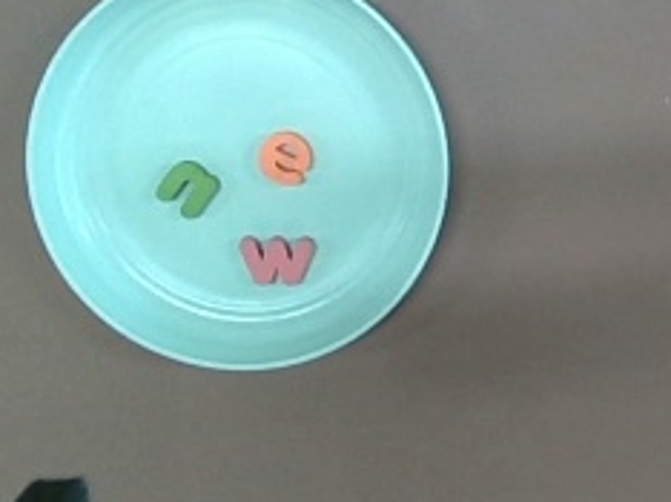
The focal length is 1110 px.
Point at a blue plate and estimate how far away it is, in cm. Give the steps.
Location: (236, 127)
Edges: (27, 163), (445, 163)
Size in the image = 445 - 27 = 418 px
Actual size ~ 19.7 cm
Depth = focal length * actual size / size in the image = 1110 * 19.7 / 418 = 52.3 cm
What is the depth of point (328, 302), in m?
0.54
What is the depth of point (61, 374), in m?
0.56
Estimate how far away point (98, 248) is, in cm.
54.0
